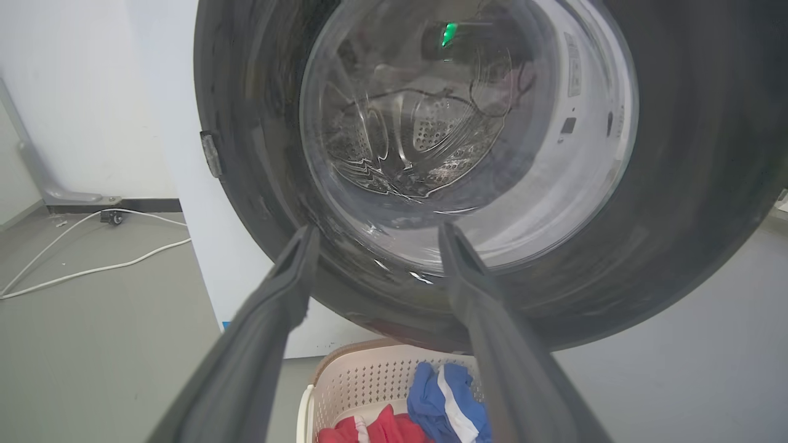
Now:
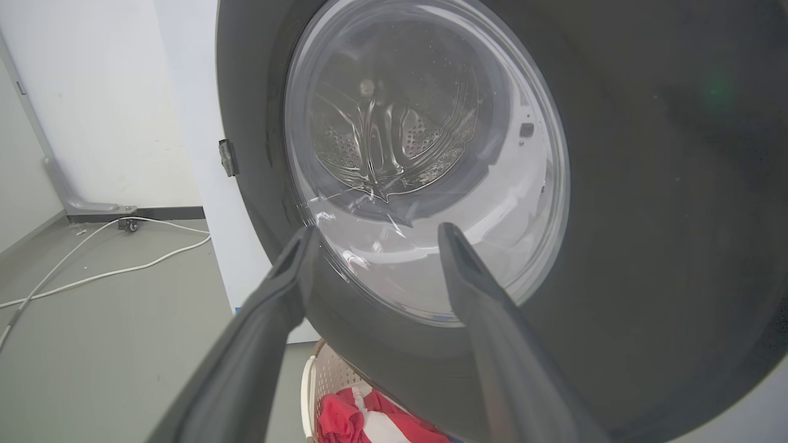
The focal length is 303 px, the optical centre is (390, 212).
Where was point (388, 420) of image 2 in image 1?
out of view
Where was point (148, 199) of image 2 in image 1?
[134, 189]
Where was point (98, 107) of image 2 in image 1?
[77, 88]
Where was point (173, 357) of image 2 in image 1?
[155, 370]
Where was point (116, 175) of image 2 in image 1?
[98, 162]
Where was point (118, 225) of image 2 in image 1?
[101, 217]
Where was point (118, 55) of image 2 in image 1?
[98, 30]
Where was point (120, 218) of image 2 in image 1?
[103, 209]
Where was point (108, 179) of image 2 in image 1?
[89, 167]
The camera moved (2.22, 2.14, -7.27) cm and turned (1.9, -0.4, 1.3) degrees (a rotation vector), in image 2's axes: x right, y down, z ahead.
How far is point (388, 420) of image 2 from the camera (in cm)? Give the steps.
Match in image 1: out of view, so can't triangulate
Estimated depth ≈ 41.3 cm
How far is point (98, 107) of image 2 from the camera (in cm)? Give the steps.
Match in image 1: (77, 88)
Lens distortion: too large to triangulate
Estimated depth ≈ 83.7 cm
